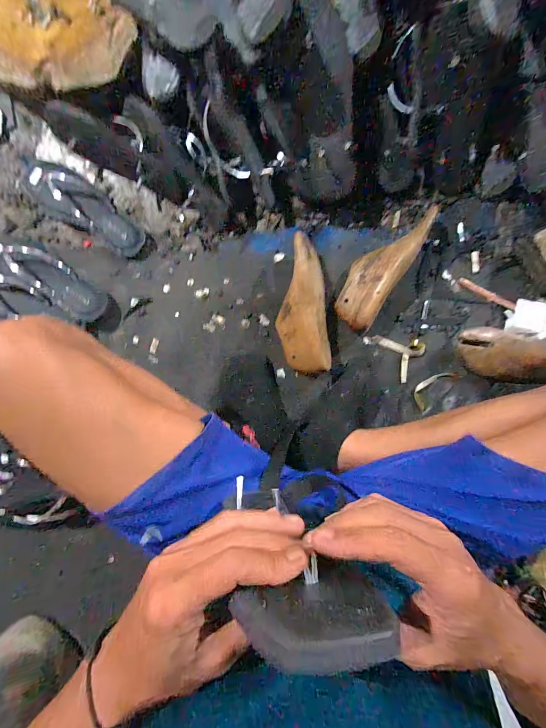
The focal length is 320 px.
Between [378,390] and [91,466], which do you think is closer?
[91,466]

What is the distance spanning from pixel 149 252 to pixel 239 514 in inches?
20.23

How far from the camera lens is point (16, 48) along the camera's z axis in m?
0.498

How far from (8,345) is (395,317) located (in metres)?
0.549

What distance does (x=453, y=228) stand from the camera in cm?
56.4

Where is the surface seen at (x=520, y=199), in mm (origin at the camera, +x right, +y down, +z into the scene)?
(404, -269, 527)

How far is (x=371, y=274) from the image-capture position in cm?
53.8

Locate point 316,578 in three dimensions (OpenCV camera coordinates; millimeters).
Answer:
(26, 130, 195)

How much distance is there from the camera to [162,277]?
0.582 metres

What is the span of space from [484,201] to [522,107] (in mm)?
126

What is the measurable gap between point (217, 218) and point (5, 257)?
1.188 ft

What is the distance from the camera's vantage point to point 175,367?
1.937ft

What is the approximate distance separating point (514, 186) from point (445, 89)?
0.187 meters

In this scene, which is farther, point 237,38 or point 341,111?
point 341,111

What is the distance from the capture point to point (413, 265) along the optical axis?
56.8cm

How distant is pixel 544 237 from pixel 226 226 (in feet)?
1.750

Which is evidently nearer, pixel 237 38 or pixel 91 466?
pixel 91 466

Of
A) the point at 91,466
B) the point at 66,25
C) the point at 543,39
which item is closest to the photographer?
the point at 91,466

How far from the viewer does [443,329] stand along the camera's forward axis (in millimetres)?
573

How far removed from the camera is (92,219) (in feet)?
1.900

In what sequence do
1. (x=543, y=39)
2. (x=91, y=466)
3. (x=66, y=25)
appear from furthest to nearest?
(x=66, y=25)
(x=543, y=39)
(x=91, y=466)

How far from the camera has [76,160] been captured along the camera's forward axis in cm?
58.0

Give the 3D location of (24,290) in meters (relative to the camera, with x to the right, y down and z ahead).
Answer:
(-0.429, -0.126, 0.555)
